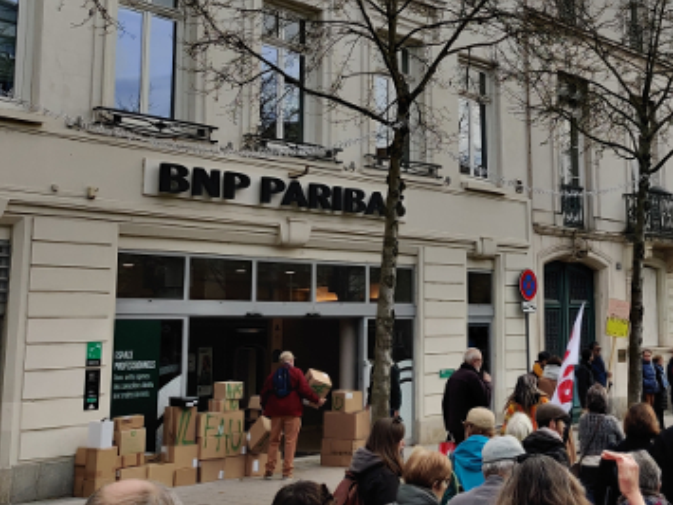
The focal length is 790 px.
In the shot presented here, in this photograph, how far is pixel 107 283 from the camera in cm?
1132

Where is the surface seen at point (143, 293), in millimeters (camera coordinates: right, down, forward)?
(-2639, 594, 11866)

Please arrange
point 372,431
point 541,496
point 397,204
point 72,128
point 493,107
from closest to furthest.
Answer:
point 541,496, point 372,431, point 397,204, point 72,128, point 493,107

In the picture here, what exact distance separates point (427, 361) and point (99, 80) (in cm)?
706

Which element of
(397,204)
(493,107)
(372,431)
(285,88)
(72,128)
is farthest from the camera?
(493,107)

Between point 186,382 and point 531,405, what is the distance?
6.37 meters

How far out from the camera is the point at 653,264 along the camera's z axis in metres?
19.3

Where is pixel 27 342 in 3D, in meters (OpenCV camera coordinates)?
(-3.72, 1.14, 10.66)

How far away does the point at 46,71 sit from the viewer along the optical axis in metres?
11.3

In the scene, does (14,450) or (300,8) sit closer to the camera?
(14,450)

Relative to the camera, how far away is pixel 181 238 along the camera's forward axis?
1214 cm

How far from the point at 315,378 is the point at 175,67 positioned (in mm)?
5213

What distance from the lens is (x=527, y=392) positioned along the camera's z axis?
7.12 m

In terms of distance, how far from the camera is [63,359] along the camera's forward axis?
427 inches

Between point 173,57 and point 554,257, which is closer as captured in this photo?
point 173,57

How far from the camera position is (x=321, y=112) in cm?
1380

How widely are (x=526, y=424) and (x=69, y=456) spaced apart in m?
6.98

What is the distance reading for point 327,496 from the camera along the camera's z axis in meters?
3.18

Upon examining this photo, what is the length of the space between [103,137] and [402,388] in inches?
255

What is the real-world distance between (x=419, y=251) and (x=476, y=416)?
948 cm

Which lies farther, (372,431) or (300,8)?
(300,8)

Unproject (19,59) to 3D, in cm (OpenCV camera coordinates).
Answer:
(-397, -247, 1133)

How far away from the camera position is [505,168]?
54.2 ft
